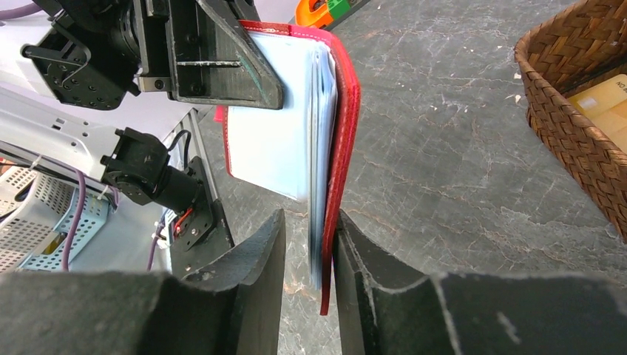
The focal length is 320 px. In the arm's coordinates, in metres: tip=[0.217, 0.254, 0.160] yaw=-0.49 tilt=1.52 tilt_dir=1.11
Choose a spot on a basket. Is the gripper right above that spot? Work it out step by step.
Basket: pixel (568, 53)
Going straight down, the gripper lands at: (423, 292)
Offset right in the image ≈ 0.150 m
Offset up in the image ≈ 0.127 m
Image right, in the arm's axes = (cos(yaw), sin(yaw)) = (cos(-0.49), sin(-0.49)) = (0.882, -0.471)
Image up, in the arm's axes = (-sin(yaw), cos(yaw)) = (0.471, 0.882)
Move = offset right × image right + offset up × image up = 0.150 × (0.882, -0.471) + 0.127 × (0.471, 0.882) = (0.192, 0.041) m
New position = tip + move = (0.217, 0.254) + (0.192, 0.041) = (0.409, 0.295) m
Distance to move = √(0.192² + 0.041²) = 0.196 m
Lined up (within 0.02 m)? 0.196 ≥ 0.02, so no
